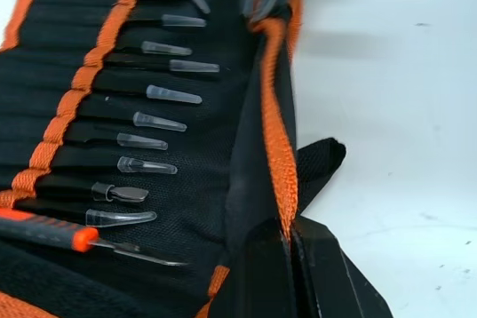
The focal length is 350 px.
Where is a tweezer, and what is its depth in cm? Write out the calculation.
Pixel: (76, 213)
Edge pixels: (16, 207), (147, 222)
Size in pixels = sqrt((147 - 16)^2 + (222 - 207)^2) = 132 px
True size: about 5.1 cm
Depth = focal length * true size / size in pixels = 350 * 5.1 / 132 = 13.5 cm
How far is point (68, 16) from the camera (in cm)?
18.1
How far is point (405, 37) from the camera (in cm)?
16.9
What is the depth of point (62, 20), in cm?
18.0
